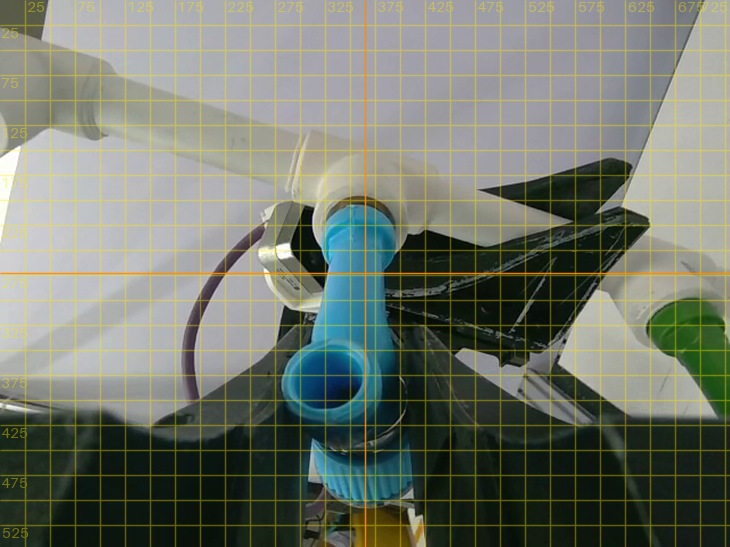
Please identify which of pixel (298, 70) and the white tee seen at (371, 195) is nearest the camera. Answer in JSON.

{"value": "white tee seen at (371, 195)"}

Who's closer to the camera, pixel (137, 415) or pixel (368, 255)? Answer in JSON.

{"value": "pixel (368, 255)"}

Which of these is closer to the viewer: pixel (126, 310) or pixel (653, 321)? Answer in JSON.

{"value": "pixel (653, 321)"}

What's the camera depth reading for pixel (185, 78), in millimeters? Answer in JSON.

{"value_mm": 662}

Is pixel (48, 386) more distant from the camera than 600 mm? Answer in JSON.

{"value": true}

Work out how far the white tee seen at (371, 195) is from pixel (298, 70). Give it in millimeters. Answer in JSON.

{"value_mm": 601}

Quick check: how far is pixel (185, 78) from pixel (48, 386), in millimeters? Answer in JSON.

{"value_mm": 545}

